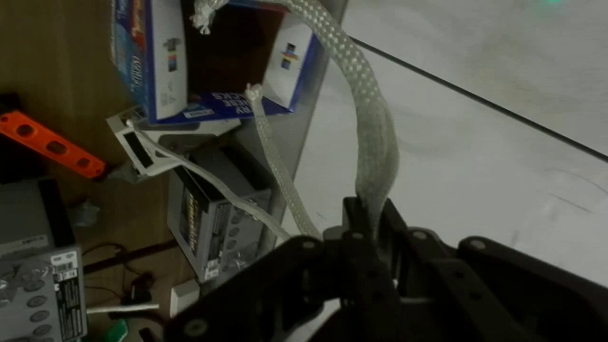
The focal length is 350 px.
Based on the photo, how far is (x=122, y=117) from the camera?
2.144 feet

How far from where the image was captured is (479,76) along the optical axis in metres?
0.411

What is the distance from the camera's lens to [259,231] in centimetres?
79.4

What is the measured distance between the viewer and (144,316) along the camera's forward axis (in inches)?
40.22

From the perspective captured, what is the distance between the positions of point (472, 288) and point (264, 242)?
77.3cm

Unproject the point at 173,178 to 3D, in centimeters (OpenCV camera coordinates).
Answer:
(-30.0, 1.3, 79.4)

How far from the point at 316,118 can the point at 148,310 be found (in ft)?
2.598

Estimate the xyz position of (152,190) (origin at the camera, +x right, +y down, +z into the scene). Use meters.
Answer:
(-0.354, 0.041, 0.807)

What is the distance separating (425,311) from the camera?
0.092 meters

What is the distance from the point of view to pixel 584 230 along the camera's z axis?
1.173ft

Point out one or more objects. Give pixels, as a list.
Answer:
- white ropes [376,123]

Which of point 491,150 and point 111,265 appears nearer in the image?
point 491,150

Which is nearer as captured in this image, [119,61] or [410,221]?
[410,221]

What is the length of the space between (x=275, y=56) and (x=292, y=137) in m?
0.170

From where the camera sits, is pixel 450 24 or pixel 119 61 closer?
pixel 450 24

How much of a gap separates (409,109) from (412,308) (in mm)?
434

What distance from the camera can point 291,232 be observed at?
759 mm

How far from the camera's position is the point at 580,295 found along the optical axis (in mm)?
95
